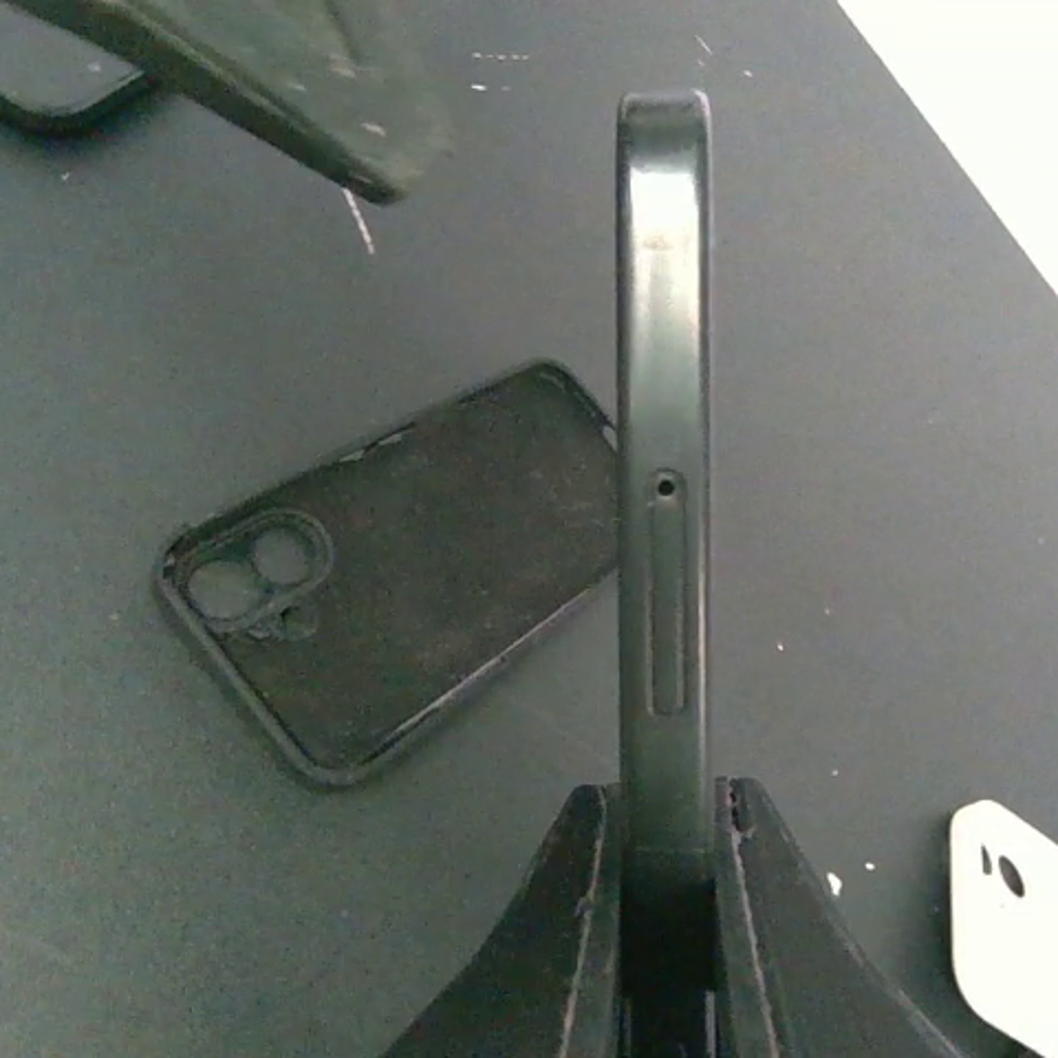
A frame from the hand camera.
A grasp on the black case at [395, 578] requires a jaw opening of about 7.5 centimeters.
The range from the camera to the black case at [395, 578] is 23.9 centimeters.
